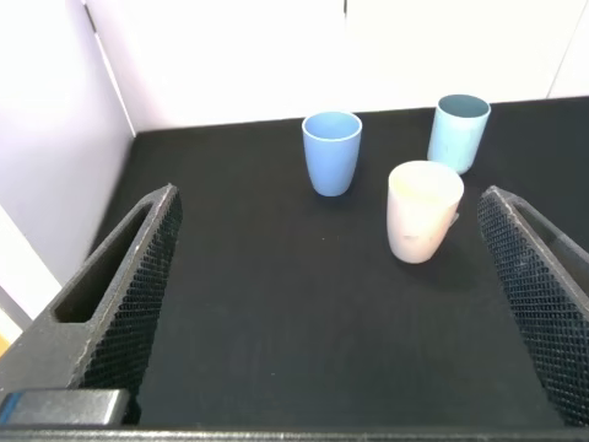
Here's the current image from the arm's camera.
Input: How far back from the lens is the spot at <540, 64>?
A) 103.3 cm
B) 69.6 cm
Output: B) 69.6 cm
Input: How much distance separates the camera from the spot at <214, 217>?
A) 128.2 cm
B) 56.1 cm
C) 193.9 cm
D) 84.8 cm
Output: B) 56.1 cm
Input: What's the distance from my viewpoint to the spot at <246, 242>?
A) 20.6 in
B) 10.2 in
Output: A) 20.6 in
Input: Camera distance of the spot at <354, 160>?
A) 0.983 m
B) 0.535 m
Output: B) 0.535 m
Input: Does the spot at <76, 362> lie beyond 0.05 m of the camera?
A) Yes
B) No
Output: A) Yes
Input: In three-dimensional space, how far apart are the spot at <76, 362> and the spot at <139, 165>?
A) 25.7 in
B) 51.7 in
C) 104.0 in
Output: A) 25.7 in
